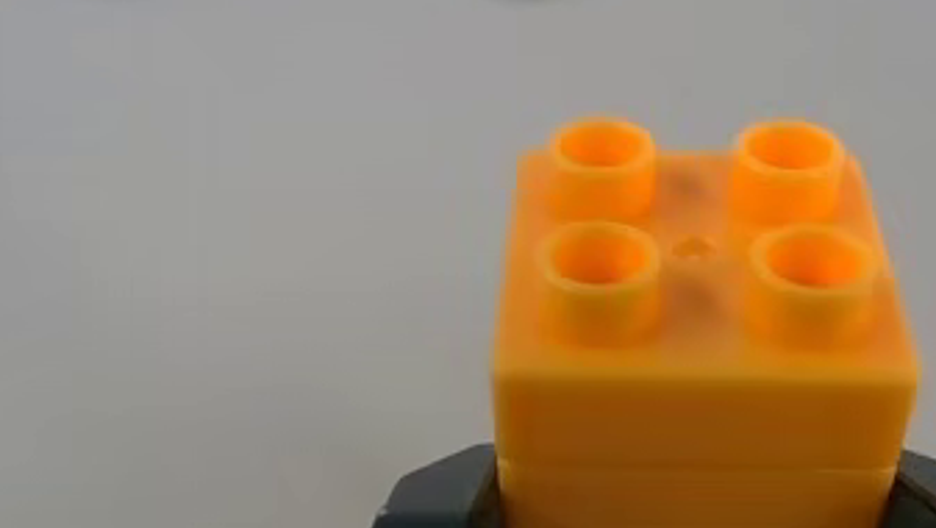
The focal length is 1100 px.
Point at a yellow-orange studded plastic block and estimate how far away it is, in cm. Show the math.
Pixel: (701, 398)
Edges: (492, 391), (914, 397)
Apparent size = √((914 - 492)² + (397 - 391)²) = 422 px
True size ≈ 3.1 cm
Depth = focal length × true size / apparent size = 1100 × 3.1 / 422 = 8.1 cm
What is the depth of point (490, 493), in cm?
8.9
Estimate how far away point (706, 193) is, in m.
0.096
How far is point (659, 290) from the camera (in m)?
0.083
